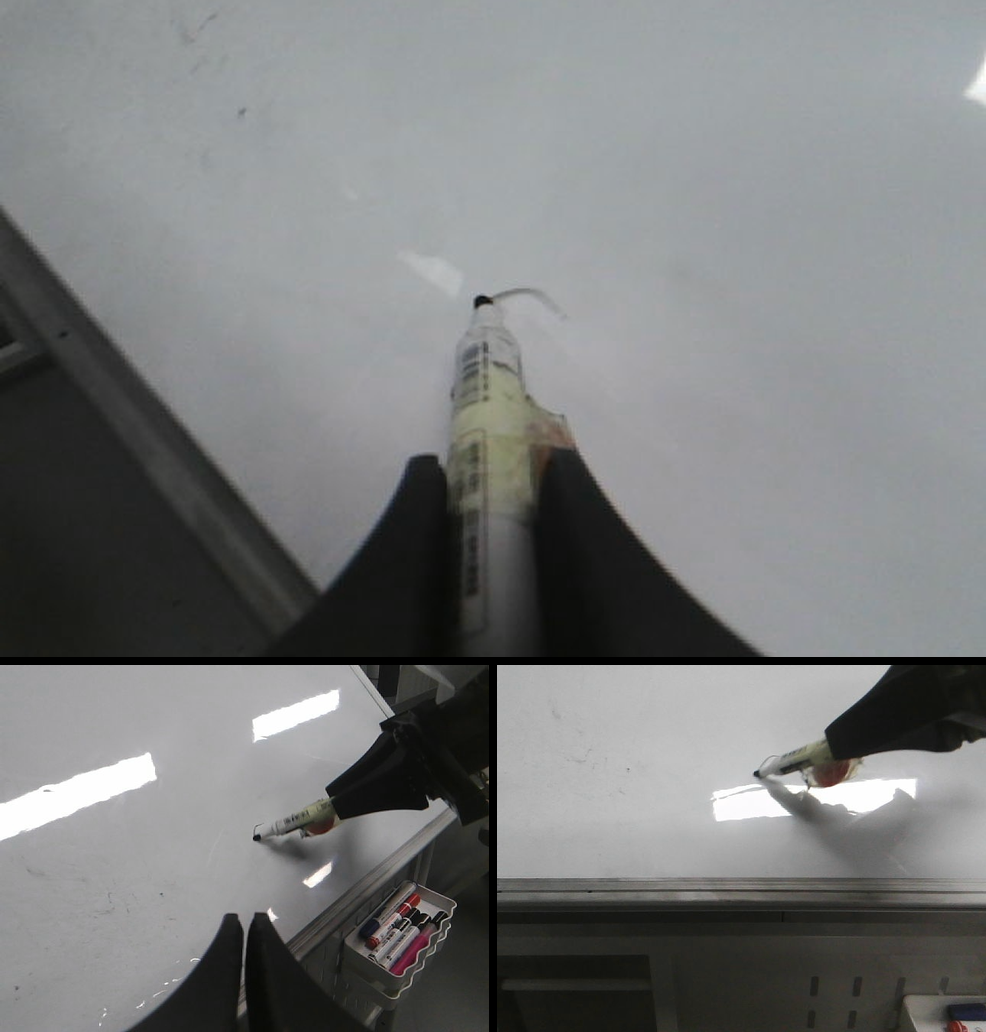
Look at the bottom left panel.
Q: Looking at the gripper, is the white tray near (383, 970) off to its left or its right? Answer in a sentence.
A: Compared with the jaws, the white tray near (383, 970) is off to the right.
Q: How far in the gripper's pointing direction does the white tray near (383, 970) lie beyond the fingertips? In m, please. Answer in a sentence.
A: In the gripper's forward direction, the gap from the tips to the white tray near (383, 970) measures 0.293 m.
